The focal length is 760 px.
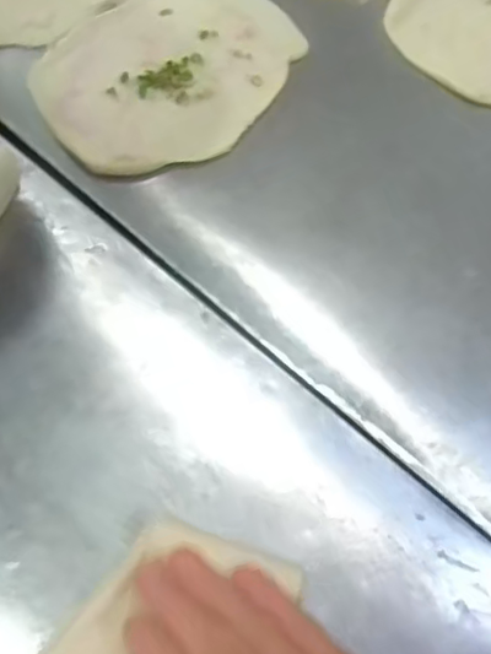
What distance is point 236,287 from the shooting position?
0.443 meters

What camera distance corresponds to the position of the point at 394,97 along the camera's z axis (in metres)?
0.502

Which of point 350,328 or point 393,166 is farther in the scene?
point 393,166

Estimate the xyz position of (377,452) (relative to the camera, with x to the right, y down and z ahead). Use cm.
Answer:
(7.1, 6.7, 41.2)

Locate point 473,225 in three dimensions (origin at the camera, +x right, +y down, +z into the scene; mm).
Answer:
(139, -62, 466)

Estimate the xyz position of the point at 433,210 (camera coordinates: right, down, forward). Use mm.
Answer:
(116, -72, 471)

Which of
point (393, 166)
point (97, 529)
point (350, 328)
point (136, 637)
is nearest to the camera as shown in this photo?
point (136, 637)

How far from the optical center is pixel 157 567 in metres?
0.349

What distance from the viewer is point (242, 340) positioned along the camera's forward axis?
16.97 inches

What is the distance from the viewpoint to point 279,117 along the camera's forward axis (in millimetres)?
486

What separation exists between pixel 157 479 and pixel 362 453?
4.33 inches

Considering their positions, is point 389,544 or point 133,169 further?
point 133,169

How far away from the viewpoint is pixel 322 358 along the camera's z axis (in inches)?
16.87

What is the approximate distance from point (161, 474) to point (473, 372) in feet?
0.592

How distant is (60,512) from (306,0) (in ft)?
1.233

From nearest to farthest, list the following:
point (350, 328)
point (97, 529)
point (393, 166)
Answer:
point (97, 529), point (350, 328), point (393, 166)

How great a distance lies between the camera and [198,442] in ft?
1.335

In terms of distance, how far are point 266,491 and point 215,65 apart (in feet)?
0.888

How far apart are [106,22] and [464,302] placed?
0.961ft

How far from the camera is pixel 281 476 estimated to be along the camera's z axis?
40.7 cm

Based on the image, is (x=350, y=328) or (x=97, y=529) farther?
(x=350, y=328)

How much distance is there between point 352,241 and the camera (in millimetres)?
462

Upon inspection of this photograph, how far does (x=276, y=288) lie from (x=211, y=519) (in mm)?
136
